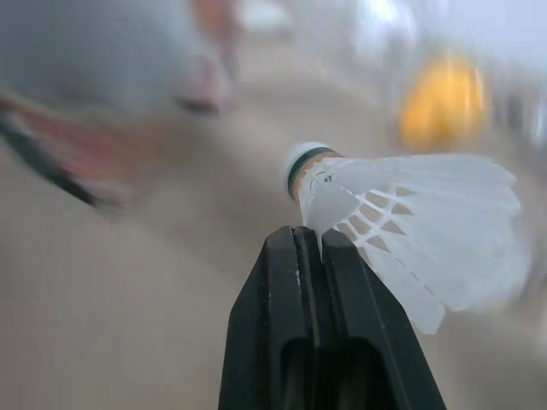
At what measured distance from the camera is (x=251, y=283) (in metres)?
0.070

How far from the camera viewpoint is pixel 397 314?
6.3 cm

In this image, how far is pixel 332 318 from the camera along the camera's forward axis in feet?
0.204

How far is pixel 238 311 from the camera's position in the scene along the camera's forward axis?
0.064 meters

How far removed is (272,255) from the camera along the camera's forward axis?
0.072m

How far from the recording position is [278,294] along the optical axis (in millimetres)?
63

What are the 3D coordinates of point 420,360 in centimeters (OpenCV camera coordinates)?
(2.5, 2.7, 5.7)

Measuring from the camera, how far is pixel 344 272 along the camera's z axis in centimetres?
6.8

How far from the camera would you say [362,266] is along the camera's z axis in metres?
0.071

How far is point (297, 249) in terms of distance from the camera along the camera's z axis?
0.076 m
